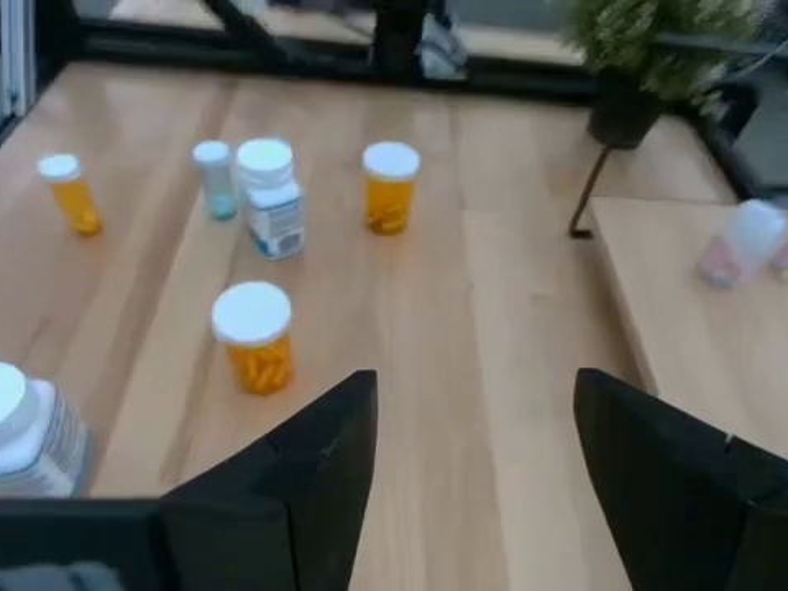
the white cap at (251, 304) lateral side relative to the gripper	Left.
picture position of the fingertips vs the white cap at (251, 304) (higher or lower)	Lower.
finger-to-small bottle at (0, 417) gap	23.9 cm.
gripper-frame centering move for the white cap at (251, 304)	Left by 11.2 cm and down by 5.8 cm.
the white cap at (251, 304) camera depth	31.1 cm.
